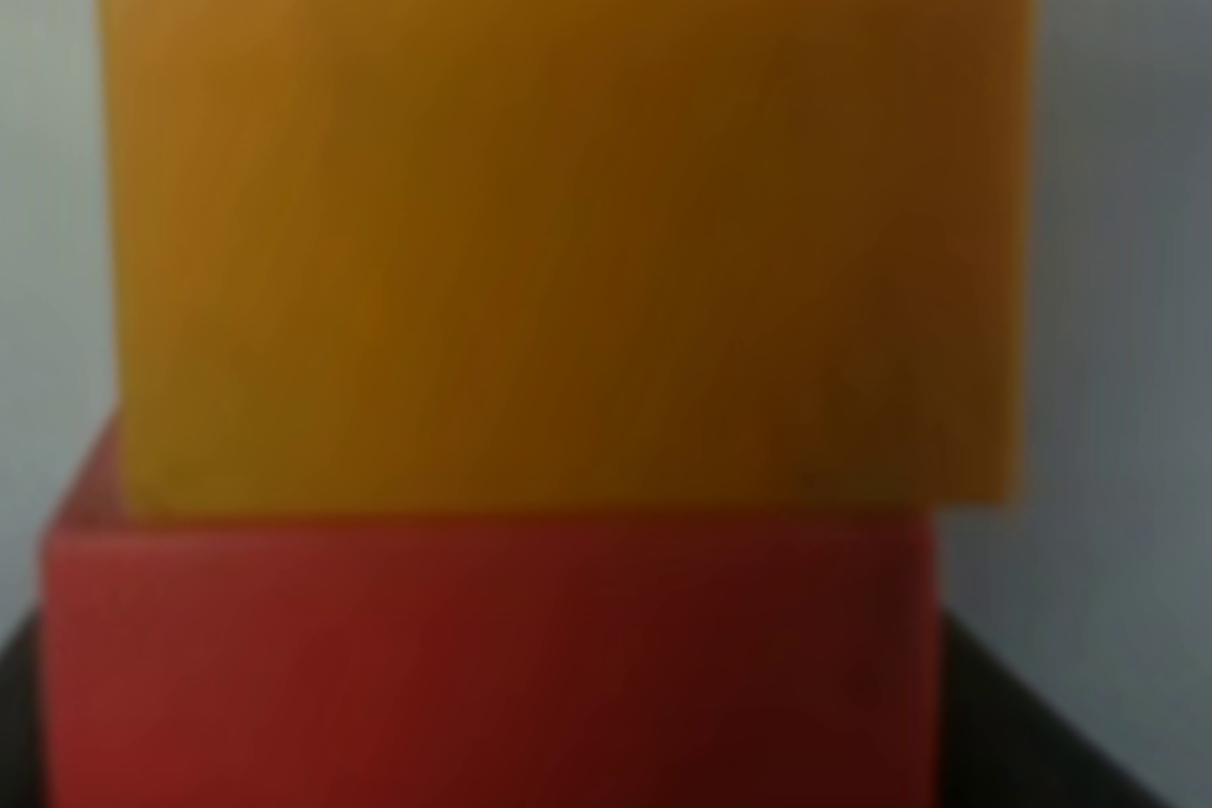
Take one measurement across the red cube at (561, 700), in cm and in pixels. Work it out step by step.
Actual size ≈ 4.2 cm
Endpoints: (46, 700), (934, 700)
Size in the image = 934 − 46 = 888 px
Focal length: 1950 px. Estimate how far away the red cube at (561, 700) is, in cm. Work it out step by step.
Distance = focal length × actual size ÷ size in the image = 1950 × 4.2 ÷ 888 = 9.2 cm
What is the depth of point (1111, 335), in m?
0.125
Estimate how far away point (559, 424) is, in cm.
8.9
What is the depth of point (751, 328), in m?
0.088
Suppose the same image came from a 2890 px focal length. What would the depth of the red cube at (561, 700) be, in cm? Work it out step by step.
Distance = focal length × actual size ÷ size in the image = 2890 × 4.2 ÷ 888 = 13.7 cm
